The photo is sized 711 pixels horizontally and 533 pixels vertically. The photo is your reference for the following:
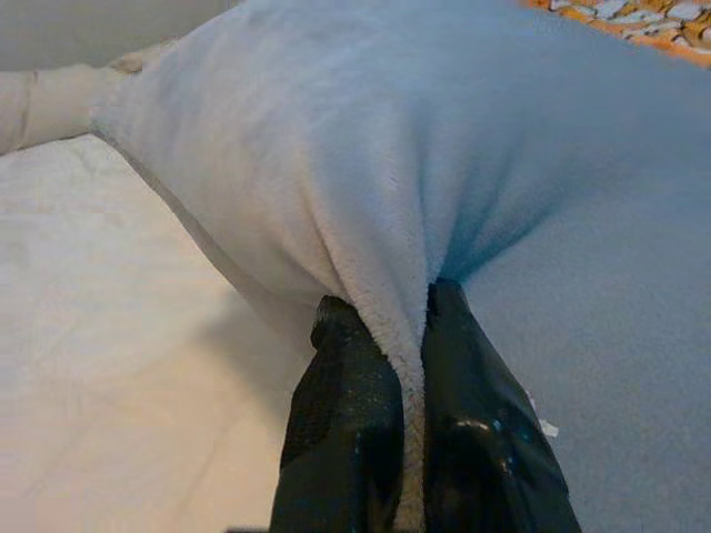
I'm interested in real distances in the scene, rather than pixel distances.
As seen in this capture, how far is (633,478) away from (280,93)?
0.115 m

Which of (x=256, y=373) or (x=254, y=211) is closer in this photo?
(x=254, y=211)

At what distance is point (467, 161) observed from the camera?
0.100m

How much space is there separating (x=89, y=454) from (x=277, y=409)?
0.142m

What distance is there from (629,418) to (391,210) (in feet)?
0.197

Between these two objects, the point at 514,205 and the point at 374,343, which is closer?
the point at 374,343

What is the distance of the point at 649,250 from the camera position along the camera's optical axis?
0.113m

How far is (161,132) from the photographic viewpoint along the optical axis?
195mm

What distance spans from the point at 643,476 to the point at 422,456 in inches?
1.76

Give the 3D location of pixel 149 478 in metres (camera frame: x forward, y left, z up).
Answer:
(0.311, 0.145, -0.145)

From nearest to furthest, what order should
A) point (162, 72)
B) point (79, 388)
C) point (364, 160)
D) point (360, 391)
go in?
point (360, 391), point (364, 160), point (162, 72), point (79, 388)

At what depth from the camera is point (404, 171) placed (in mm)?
85

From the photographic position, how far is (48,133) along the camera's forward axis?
0.876 metres

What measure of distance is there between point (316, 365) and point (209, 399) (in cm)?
32.1

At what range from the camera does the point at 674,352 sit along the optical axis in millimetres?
94

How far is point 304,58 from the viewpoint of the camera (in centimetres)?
13.1

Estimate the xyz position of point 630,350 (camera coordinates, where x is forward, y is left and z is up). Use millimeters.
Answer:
(94, -57, -17)

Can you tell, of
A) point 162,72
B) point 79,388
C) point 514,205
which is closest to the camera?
point 514,205

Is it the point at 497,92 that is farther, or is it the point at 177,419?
the point at 177,419

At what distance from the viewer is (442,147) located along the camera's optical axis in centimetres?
9.6

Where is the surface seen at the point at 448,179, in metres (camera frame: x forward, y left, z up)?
(0.094, -0.018, 0.018)

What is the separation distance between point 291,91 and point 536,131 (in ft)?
0.208

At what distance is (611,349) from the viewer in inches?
3.74
